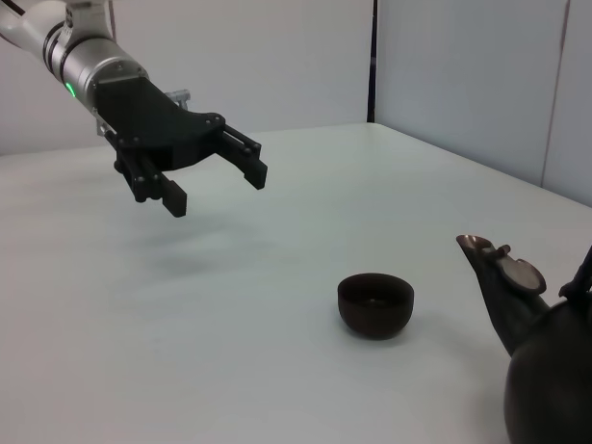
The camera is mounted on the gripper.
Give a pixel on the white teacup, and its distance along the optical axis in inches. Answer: not found
How far does the teacup lie from the point of view of this shot? Answer: 16.1 in
